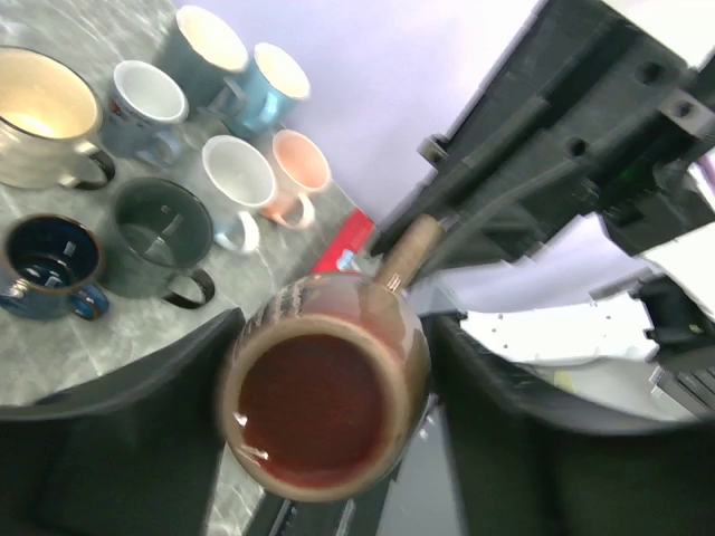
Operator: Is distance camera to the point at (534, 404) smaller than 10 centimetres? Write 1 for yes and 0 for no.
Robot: 1
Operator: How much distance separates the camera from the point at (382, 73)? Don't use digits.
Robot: sixty-five centimetres
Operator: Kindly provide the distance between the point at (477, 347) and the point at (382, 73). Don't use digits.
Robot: sixty-three centimetres
